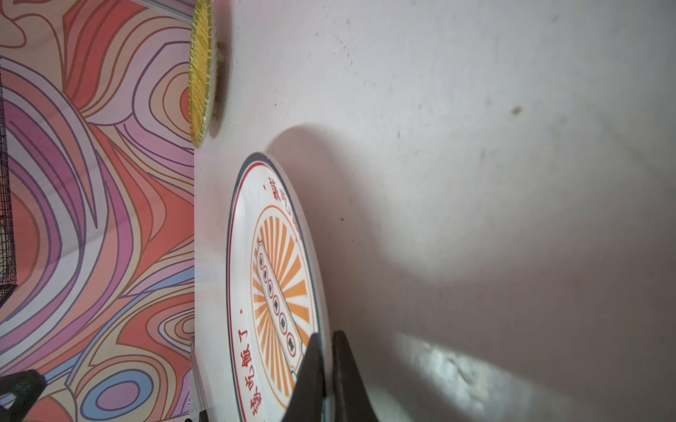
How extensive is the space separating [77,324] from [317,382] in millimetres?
672

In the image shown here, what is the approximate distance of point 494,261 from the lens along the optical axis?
0.061 metres

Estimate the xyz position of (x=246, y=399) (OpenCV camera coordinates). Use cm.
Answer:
(-6.2, 13.8, 18.5)

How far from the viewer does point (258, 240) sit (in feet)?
0.594

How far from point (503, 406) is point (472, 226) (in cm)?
4.4

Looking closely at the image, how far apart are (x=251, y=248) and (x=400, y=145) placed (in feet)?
0.491

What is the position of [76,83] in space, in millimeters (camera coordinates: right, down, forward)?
(-476, -228, 451)

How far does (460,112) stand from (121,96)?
654mm

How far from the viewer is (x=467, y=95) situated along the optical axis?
0.212 feet

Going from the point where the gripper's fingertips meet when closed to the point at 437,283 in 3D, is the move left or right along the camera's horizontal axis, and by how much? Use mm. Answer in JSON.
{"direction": "right", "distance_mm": 30}

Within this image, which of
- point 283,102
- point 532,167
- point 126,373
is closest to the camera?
point 532,167

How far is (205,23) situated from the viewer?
0.317m

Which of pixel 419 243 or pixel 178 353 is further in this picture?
pixel 178 353

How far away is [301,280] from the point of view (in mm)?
125

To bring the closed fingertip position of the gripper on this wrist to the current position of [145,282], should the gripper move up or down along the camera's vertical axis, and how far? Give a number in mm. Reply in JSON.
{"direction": "down", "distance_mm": 101}

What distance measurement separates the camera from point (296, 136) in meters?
0.147

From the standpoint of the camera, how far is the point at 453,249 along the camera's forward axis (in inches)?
2.73

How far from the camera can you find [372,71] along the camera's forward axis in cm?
9.3

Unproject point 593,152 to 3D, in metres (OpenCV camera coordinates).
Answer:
(0.053, -0.011, 0.047)

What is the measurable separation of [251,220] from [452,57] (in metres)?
0.159

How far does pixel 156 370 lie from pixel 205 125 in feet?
1.924

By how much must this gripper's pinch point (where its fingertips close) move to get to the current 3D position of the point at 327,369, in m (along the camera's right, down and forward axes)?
(-0.005, -0.005, -0.021)

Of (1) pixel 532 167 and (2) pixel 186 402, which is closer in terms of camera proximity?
(1) pixel 532 167

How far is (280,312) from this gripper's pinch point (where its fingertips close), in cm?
6.4

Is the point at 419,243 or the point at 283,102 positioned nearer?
the point at 419,243

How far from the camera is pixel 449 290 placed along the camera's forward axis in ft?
0.234

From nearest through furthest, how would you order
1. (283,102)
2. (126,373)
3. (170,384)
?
(283,102) → (126,373) → (170,384)
